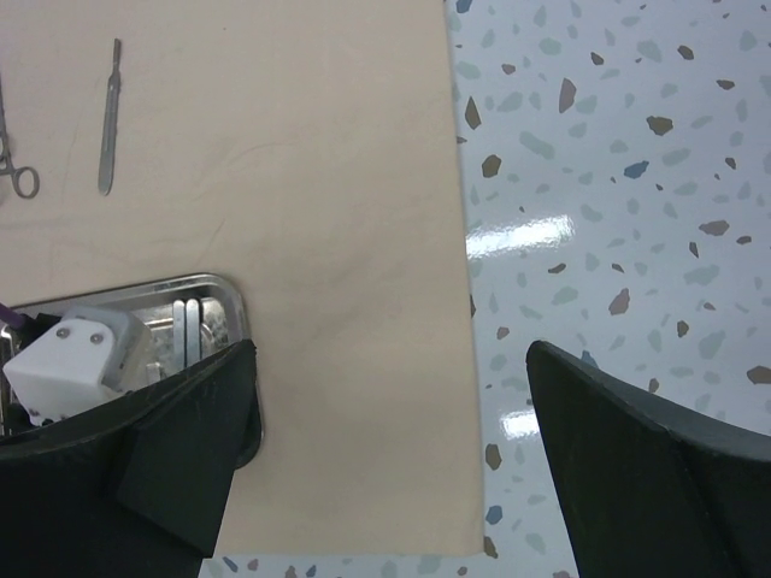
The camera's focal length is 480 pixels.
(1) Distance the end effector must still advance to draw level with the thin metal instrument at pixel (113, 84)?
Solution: 0.324 metres more.
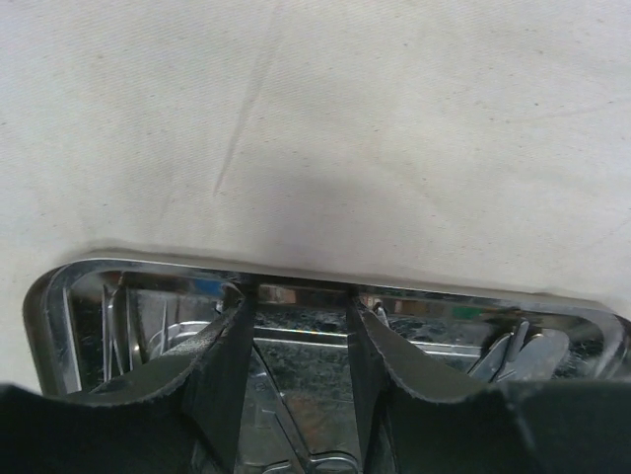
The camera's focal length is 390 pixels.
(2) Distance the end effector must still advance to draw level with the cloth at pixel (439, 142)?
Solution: 0.026 metres more.
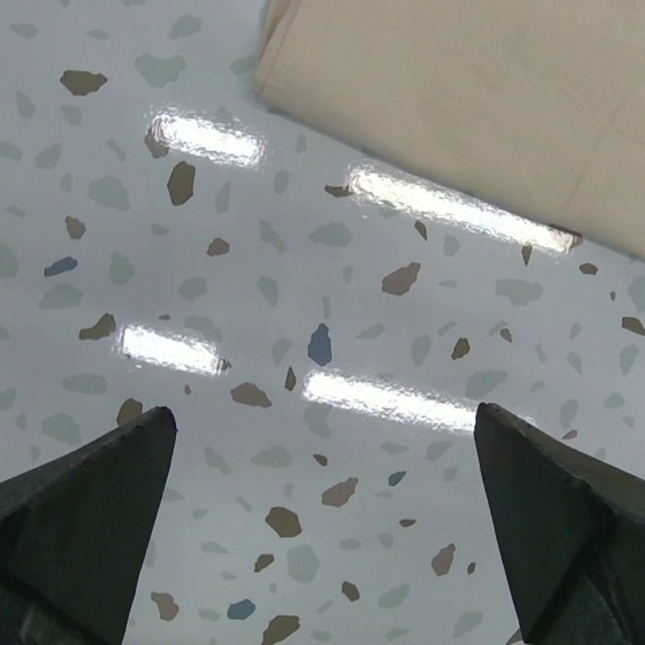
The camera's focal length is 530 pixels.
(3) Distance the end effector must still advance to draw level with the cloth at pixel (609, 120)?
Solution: 0.154 metres more.
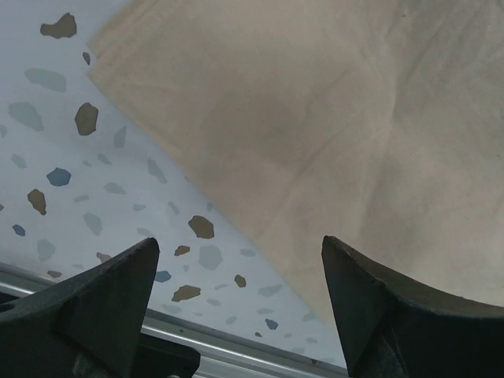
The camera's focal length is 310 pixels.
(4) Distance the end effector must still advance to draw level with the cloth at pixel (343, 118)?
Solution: 0.072 metres more.
